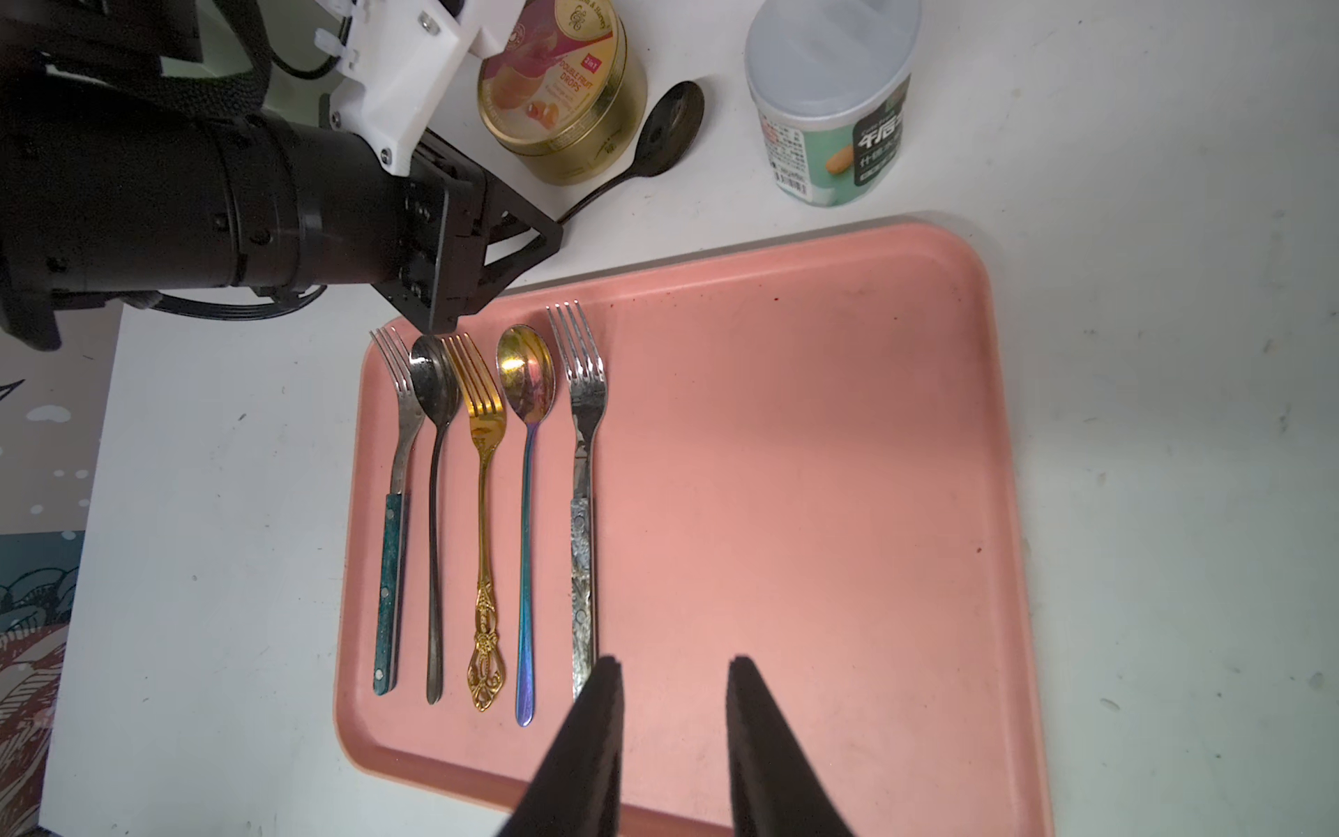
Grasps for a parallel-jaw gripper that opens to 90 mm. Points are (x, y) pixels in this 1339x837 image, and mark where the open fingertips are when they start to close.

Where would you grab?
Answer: [[503, 429], [563, 321]]

